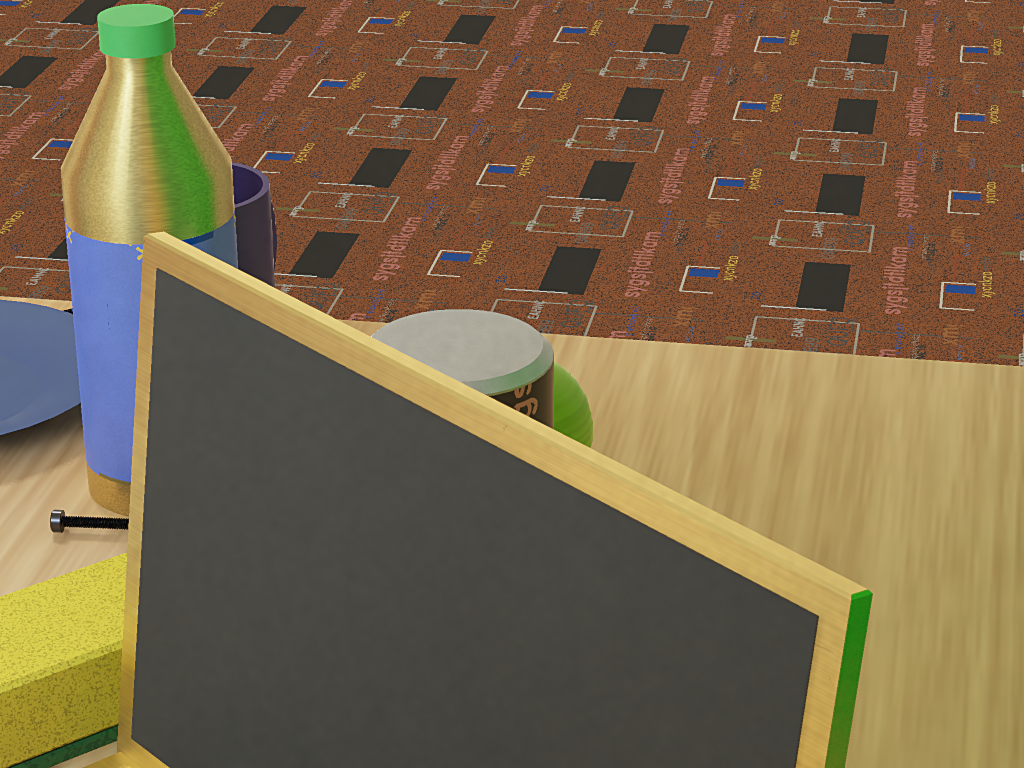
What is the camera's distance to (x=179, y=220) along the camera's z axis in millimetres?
1026

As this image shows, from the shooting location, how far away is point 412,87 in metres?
4.324

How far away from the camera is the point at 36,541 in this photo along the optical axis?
1.063m

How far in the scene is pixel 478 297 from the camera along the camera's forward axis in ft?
11.566

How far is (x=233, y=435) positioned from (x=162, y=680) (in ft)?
0.345

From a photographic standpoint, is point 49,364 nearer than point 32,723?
No

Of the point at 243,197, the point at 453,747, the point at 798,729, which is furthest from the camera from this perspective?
the point at 243,197

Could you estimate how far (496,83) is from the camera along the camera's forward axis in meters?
4.339

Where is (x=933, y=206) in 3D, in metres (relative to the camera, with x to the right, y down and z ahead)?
(0.624, -0.263, 3.817)

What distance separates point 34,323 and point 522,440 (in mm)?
572

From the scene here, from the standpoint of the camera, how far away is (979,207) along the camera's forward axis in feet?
12.508

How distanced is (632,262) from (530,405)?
268.9 centimetres

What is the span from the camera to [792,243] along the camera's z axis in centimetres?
369.2

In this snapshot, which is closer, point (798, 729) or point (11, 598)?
point (798, 729)

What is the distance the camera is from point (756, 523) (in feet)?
3.517

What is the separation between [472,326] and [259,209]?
18.3 cm

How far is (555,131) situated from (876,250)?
67.5cm

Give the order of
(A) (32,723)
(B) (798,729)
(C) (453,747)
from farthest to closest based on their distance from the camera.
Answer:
(A) (32,723), (C) (453,747), (B) (798,729)

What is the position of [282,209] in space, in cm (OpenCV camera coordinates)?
(-34.0, -25.9, 382.6)

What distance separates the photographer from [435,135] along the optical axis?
4111 mm

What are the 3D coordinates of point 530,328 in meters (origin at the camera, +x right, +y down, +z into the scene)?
(0.007, -0.021, 0.984)

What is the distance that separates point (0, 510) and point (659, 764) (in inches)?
18.85

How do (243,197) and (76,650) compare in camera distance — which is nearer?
(76,650)
